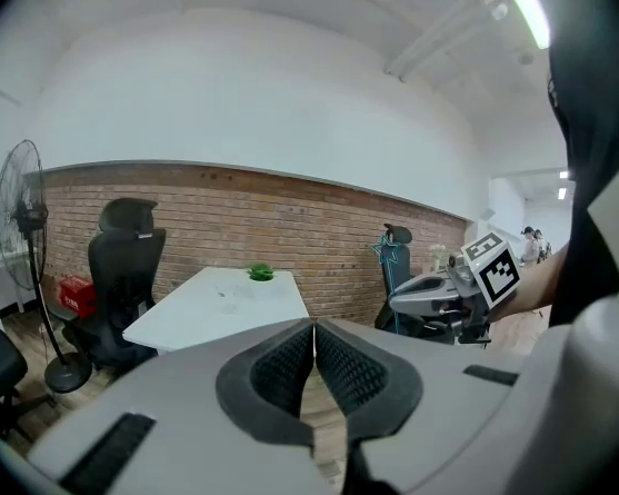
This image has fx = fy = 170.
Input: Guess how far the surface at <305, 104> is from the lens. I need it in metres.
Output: 0.958 m
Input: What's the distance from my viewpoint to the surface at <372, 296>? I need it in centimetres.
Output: 153.8 cm
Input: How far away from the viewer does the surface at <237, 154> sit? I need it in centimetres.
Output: 90.7 cm
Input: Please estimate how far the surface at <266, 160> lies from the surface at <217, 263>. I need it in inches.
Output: 30.4 in
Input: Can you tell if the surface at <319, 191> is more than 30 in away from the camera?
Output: Yep
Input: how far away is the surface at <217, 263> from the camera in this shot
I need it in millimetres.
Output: 1096 mm
